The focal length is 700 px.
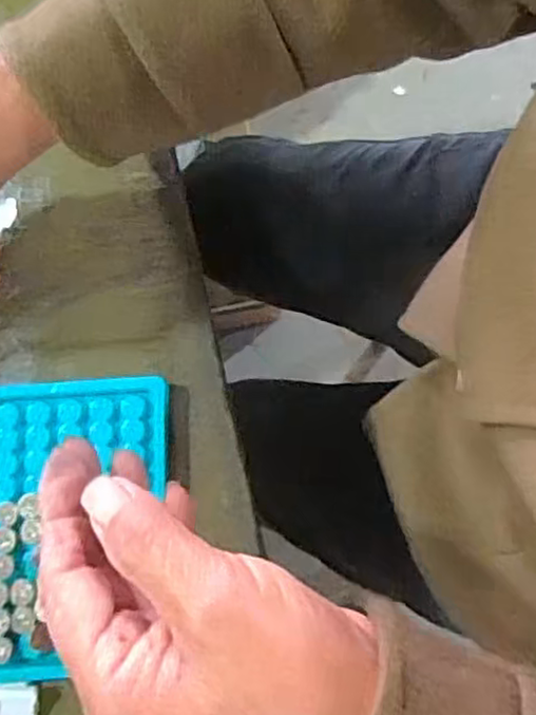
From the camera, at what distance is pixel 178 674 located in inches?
8.71

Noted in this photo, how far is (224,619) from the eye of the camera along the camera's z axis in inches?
8.59

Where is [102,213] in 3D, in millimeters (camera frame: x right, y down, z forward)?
(-90, -79, 381)

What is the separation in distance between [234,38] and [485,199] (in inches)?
4.87

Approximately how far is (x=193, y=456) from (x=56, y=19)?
0.216 m

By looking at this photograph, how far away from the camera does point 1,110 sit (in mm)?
256

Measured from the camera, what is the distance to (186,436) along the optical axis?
1.221 ft

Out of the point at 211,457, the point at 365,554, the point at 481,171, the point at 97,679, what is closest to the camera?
the point at 97,679

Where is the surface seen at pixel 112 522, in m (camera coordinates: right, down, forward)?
(-0.049, 0.051, 0.238)

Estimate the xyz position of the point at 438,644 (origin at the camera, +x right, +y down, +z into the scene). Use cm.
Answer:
(5.9, 9.6, 25.4)

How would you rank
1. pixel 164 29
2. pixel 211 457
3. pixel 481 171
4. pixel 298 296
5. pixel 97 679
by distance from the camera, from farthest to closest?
pixel 298 296, pixel 481 171, pixel 211 457, pixel 164 29, pixel 97 679

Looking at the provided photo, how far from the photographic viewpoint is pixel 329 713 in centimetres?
21.3

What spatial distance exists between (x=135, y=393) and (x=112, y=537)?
0.436 feet

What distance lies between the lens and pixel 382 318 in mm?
504

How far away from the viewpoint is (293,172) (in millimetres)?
454

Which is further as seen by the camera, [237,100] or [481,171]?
[481,171]

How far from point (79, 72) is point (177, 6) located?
0.148 ft

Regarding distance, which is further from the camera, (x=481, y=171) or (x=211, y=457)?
(x=481, y=171)

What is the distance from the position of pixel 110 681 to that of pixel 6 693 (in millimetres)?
151

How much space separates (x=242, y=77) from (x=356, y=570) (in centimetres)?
40.1

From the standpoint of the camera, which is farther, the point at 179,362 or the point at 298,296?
the point at 298,296

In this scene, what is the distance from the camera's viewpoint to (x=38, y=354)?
37.5 cm

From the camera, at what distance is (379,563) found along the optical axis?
560mm
